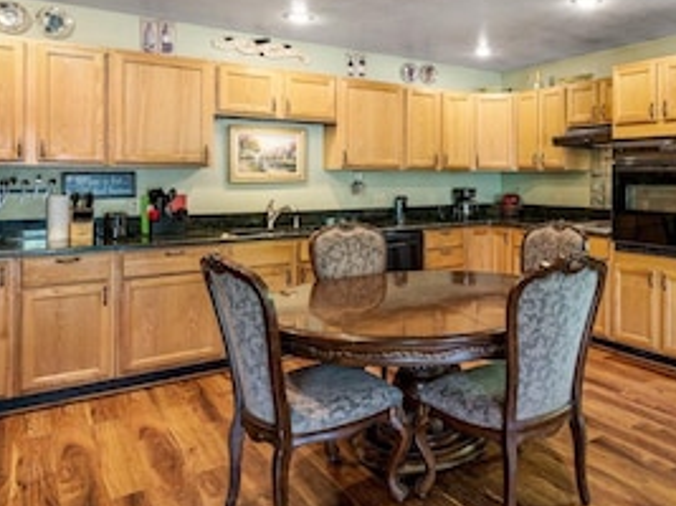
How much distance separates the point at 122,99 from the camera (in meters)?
4.43

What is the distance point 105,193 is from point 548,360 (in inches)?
142

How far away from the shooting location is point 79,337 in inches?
168

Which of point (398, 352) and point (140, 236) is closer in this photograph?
point (398, 352)

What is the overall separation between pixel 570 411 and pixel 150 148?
339 cm

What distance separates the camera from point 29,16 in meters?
4.54

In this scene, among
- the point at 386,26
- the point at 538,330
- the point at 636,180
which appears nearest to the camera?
the point at 538,330

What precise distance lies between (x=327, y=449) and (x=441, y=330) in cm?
121

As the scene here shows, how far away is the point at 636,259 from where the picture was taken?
3.86m

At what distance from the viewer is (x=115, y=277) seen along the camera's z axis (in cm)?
430

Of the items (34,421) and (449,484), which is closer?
(449,484)

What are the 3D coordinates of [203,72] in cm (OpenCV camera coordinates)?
(-87, -134, 461)

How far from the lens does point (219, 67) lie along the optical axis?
4665mm

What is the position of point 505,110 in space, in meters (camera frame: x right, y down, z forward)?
(1.63, -1.39, 5.35)

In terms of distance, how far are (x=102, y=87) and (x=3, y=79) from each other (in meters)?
0.48

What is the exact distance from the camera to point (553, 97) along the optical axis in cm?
490

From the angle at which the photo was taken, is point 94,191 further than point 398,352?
Yes

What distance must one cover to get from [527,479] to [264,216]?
327cm

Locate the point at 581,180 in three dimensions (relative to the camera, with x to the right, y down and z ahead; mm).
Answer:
(2325, -674, 5129)

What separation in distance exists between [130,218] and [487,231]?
280 cm

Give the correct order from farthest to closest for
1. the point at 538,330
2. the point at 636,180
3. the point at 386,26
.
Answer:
the point at 386,26, the point at 636,180, the point at 538,330

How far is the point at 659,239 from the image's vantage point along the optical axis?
364 cm

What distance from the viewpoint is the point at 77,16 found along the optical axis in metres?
4.63
